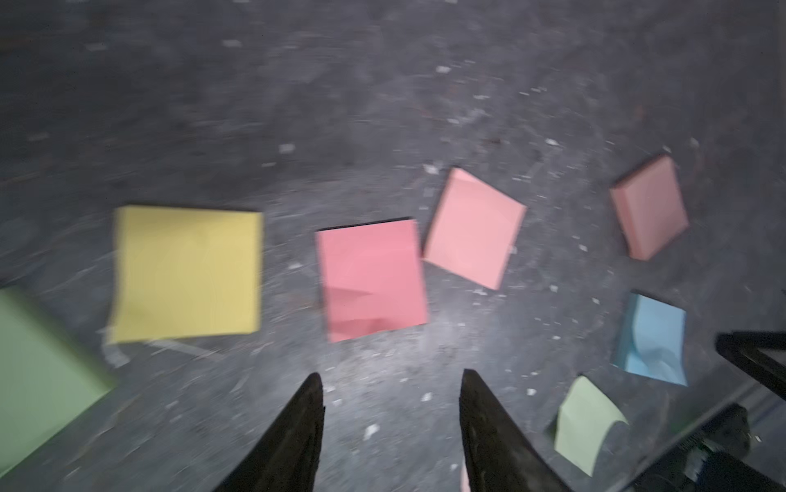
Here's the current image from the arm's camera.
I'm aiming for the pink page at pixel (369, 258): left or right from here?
The answer is left.

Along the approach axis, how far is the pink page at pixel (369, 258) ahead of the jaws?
4.6 in ahead.

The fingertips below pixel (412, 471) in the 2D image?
No.

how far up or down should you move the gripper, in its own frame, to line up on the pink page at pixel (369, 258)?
It's 0.9 in down in the gripper's frame.

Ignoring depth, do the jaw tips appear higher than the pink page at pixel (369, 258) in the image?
No.

